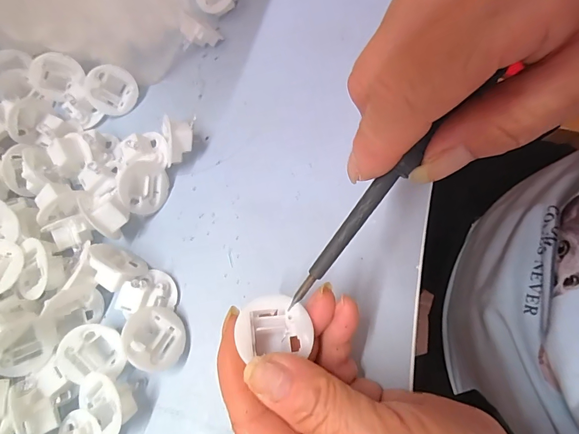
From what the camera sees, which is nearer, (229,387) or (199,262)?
(229,387)

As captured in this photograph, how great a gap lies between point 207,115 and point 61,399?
187 mm

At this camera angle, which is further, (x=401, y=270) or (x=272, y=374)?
(x=401, y=270)

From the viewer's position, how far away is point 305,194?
233mm

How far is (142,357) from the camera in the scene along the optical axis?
18.8 centimetres

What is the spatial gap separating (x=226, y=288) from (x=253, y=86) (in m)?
0.143

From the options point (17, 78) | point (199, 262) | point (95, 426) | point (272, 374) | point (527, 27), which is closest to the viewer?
point (527, 27)

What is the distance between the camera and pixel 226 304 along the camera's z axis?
21.4 cm

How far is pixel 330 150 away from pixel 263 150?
0.044m

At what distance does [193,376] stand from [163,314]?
0.037 m

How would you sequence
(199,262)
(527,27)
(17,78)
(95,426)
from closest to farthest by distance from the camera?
(527,27) < (95,426) < (199,262) < (17,78)

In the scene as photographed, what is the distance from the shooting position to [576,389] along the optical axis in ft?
0.632

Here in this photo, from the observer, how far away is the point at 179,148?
23.7cm

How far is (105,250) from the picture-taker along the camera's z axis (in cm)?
21.6

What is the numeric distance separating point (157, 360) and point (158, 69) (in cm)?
20.4

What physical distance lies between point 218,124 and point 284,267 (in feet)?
0.363

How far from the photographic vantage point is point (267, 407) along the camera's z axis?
0.142 metres

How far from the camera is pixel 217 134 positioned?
25.6cm

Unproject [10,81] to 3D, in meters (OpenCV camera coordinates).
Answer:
(-0.200, -0.097, 0.269)

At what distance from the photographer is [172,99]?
0.269m

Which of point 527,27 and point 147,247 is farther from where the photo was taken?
point 147,247

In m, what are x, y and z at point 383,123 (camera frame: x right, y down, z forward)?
(0.029, -0.029, 0.116)

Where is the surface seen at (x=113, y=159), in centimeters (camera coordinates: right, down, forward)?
(-11.8, -3.9, 25.2)
